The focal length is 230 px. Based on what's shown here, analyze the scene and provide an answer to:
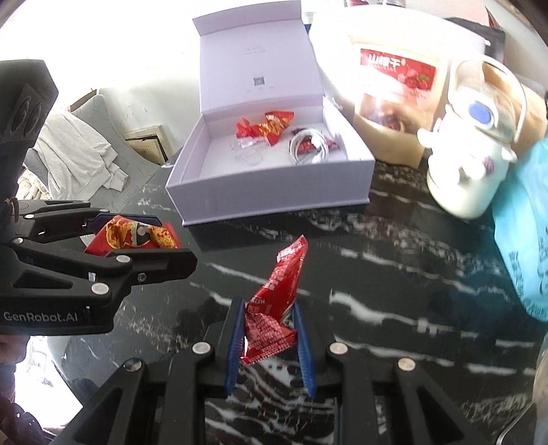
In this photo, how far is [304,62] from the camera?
1.160 feet

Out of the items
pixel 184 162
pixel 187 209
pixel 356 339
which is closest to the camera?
pixel 356 339

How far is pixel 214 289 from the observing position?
20.3cm

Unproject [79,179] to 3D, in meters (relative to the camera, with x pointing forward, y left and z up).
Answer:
(0.623, 0.725, 0.183)

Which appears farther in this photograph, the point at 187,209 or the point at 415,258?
the point at 187,209

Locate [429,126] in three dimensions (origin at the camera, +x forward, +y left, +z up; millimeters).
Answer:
(243, -213, 137)

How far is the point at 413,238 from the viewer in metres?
0.212

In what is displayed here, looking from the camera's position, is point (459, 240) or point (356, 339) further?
point (459, 240)

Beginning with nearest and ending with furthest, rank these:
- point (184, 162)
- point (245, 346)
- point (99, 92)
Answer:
point (245, 346) → point (184, 162) → point (99, 92)

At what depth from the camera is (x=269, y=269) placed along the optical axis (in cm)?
21.0

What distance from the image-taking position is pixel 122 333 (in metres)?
0.176

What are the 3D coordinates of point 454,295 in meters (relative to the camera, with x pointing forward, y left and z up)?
(0.162, -0.175, -0.065)

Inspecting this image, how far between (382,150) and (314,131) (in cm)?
10.2

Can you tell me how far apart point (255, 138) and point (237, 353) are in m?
0.316

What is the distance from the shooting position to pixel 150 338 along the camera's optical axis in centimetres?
17.3

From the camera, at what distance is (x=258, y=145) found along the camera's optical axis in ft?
1.171

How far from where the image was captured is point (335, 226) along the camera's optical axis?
0.774ft

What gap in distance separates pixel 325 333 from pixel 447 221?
9.33 inches

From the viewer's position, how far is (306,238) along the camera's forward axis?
23.0 cm

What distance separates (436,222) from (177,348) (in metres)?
0.304

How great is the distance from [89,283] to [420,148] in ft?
1.213

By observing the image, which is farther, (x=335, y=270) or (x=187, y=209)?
(x=187, y=209)

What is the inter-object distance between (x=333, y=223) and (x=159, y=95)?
854 millimetres
